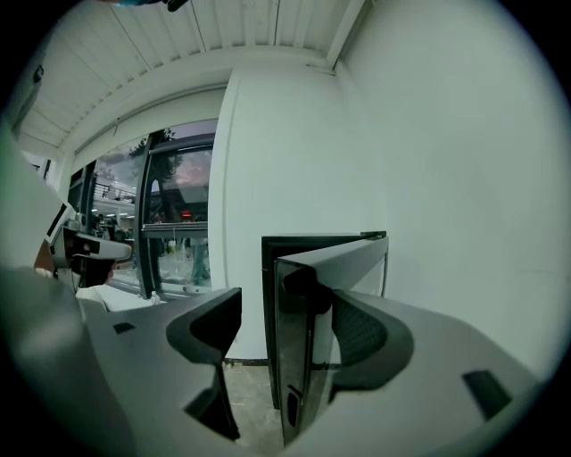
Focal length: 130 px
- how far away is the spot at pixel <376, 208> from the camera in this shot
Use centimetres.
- approx. 74.4 centimetres
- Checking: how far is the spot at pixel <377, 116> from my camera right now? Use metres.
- approx. 0.633 metres
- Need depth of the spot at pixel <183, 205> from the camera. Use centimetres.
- approx. 100.1 centimetres
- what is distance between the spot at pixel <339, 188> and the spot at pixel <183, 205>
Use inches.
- approx. 49.4 inches
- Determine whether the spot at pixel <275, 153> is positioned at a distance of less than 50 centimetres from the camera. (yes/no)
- no
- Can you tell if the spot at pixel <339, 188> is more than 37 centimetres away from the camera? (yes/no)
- yes
